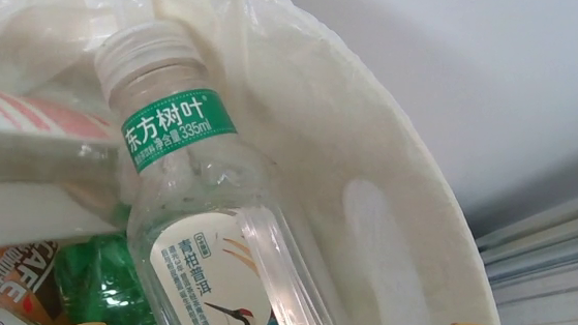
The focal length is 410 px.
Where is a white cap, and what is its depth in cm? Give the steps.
Position in the image: (149, 42)
Endpoints: (96, 72), (189, 36)
Size in the image = √((189 - 96)² + (72 - 36)²) = 100 px
Real size ≈ 3.9 cm
Distance from the camera = focal length · real size / size in the image = 410 · 3.9 / 100 = 16.0 cm
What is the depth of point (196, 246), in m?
0.130
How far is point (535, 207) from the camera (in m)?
0.467
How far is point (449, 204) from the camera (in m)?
0.129
